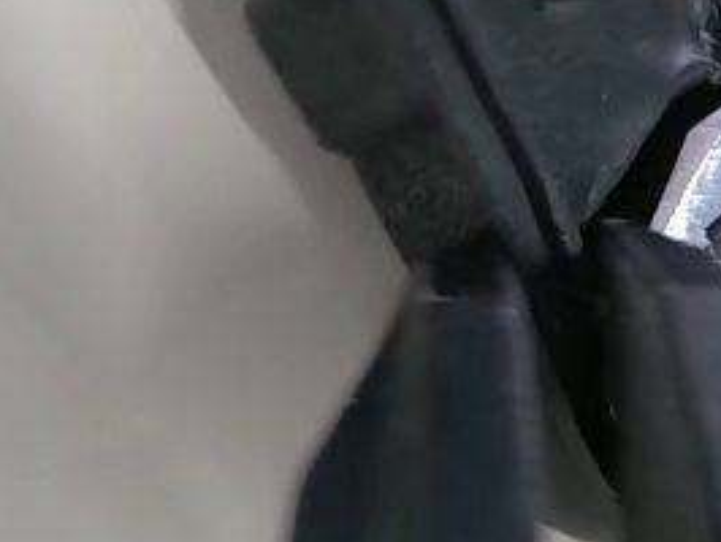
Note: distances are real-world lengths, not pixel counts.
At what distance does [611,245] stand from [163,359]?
0.143ft

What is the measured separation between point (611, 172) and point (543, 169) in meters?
0.01

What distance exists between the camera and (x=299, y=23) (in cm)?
9.8

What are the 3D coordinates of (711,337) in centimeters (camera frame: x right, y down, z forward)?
(2.5, 0.5, 7.6)

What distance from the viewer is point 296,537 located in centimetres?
6.9

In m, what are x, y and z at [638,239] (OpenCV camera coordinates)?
(0.025, -0.003, 0.094)

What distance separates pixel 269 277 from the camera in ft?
0.37

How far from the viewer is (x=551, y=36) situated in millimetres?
102

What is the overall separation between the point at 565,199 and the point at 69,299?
47 mm

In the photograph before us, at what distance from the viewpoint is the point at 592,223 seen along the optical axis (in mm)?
100

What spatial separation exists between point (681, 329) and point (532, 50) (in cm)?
3.6

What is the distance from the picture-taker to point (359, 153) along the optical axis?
10.3 centimetres

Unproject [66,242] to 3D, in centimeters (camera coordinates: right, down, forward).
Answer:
(-2.7, -0.3, 10.3)

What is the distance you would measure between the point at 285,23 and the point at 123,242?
2.6cm

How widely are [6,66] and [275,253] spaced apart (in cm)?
3.2

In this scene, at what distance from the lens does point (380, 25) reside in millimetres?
92

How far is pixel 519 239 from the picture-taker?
0.09 meters

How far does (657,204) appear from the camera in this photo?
0.351 feet
